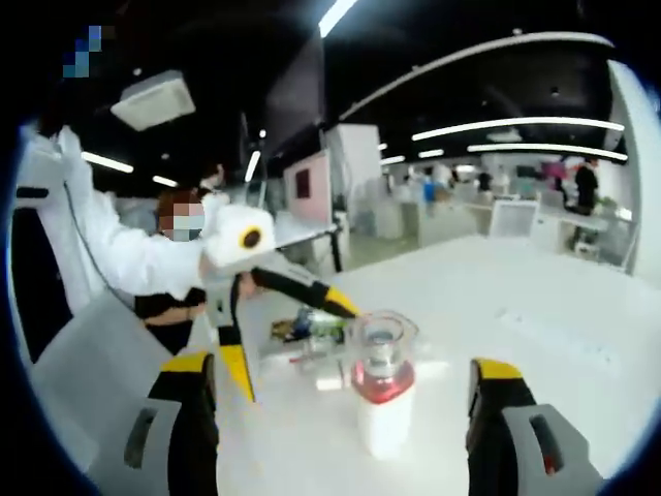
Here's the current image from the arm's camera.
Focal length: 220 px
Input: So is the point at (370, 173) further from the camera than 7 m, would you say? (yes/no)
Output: no
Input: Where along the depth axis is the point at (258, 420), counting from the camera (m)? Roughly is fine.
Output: 0.2
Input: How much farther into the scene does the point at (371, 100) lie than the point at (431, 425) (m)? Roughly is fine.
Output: 2.8
